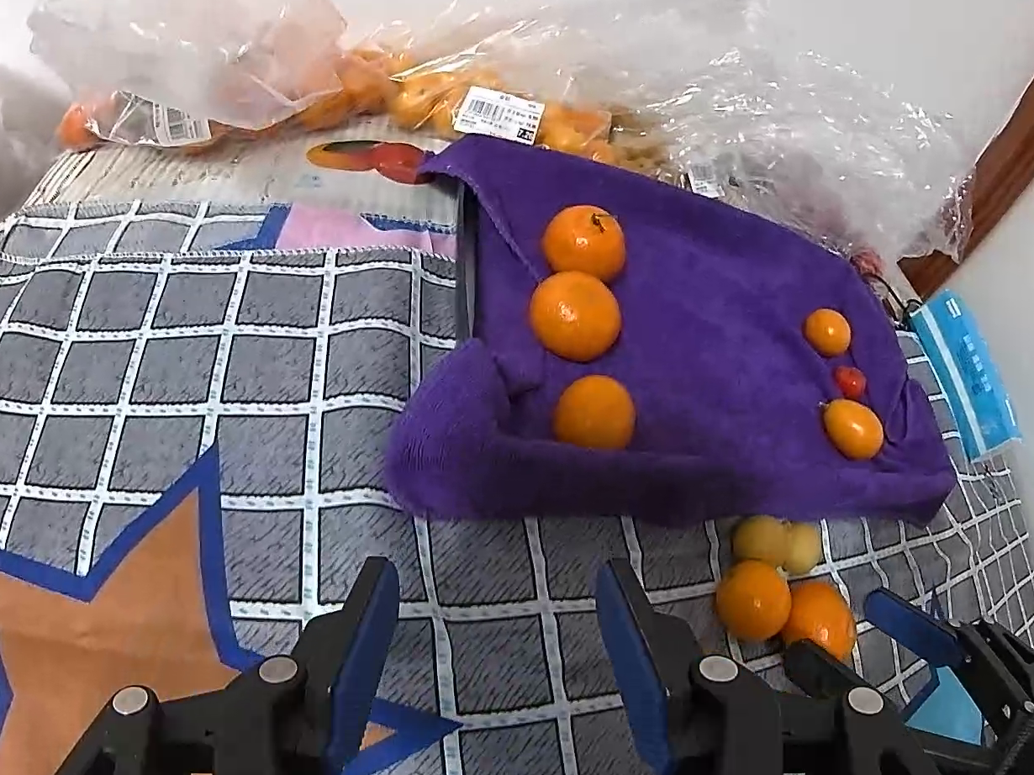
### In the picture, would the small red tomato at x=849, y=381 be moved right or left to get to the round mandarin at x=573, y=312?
left

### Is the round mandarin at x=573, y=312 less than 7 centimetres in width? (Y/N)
Y

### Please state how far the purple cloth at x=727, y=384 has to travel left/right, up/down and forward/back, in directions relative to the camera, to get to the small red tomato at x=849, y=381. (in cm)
right: 10.2 centimetres, up: 0.8 centimetres, forward: 1.7 centimetres

